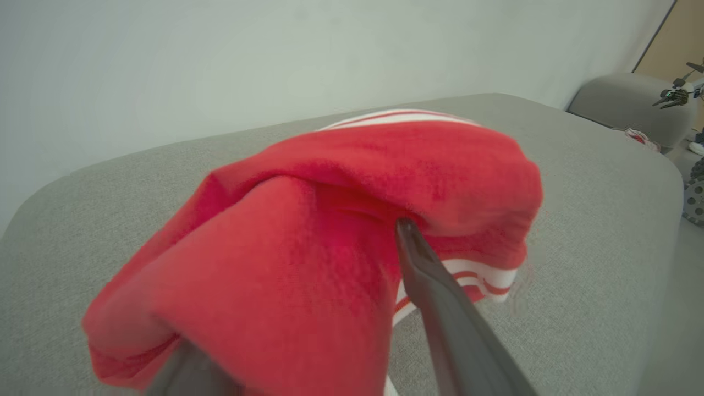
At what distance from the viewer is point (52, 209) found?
20.0cm

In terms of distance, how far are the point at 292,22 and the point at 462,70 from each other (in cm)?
36.4

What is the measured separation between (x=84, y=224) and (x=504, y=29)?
0.732 metres

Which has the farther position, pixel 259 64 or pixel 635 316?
pixel 259 64

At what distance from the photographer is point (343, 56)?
43.4cm

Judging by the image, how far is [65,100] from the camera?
29.8 centimetres

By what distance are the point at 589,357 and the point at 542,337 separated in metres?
0.027

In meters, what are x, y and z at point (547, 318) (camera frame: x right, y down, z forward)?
(0.124, 0.064, 0.172)

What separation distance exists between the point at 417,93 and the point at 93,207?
53.7 centimetres

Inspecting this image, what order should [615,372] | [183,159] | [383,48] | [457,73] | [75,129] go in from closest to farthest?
[615,372]
[183,159]
[75,129]
[383,48]
[457,73]

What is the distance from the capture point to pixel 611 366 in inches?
5.95

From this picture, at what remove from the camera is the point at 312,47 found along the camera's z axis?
0.406 meters

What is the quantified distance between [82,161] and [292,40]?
0.307 m

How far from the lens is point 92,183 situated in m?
0.221

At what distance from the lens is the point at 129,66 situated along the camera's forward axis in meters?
0.313

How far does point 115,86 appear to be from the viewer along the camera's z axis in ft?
1.043

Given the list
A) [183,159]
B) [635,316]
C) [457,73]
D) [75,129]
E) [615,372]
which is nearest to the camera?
[615,372]

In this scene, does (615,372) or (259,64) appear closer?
(615,372)

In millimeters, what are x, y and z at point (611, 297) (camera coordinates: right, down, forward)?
(191, 58, 194)

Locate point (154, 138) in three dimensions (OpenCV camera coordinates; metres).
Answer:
(-0.280, -0.114, 0.371)

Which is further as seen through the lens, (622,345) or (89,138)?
(89,138)

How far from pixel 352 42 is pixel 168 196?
37.0 cm

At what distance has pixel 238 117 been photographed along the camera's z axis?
16.38 inches
